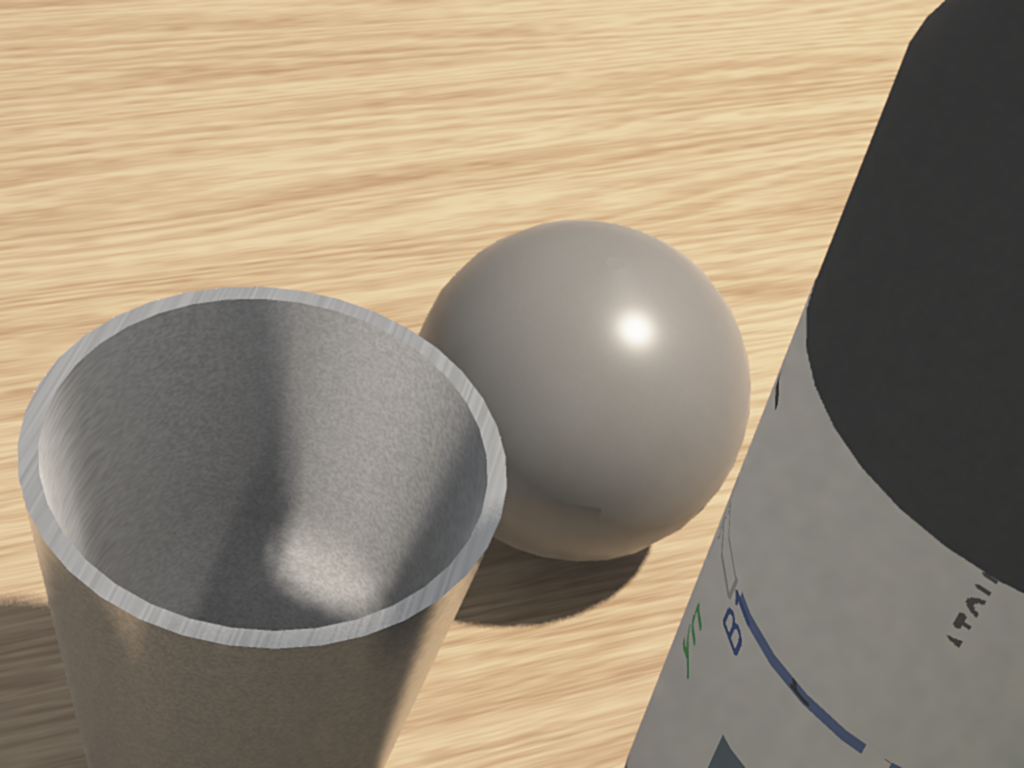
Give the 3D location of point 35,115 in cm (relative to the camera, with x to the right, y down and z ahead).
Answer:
(-12.4, -7.0, 45.4)

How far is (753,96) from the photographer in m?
0.517

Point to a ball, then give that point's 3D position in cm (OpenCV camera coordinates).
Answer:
[598, 383], at (1.6, 0.0, 32.9)

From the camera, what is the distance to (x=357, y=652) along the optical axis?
0.249 m

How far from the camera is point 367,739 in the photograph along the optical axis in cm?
28.0

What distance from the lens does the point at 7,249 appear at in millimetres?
417

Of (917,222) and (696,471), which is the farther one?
(696,471)

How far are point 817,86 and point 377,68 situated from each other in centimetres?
13.4

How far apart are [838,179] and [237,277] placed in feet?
0.583

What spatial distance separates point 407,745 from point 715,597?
0.383ft

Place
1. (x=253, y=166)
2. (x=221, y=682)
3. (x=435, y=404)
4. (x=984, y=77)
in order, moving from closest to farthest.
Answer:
(x=984, y=77) < (x=221, y=682) < (x=435, y=404) < (x=253, y=166)

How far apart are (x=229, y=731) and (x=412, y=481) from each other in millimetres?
58

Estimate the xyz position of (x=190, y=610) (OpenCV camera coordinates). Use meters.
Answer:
(-0.061, 0.043, 0.330)

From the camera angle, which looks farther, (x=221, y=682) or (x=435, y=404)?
(x=435, y=404)

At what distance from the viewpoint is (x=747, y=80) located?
1.716ft

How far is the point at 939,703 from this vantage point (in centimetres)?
20.5

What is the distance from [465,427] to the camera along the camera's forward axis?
282 millimetres

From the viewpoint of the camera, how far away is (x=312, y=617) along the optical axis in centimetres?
33.2
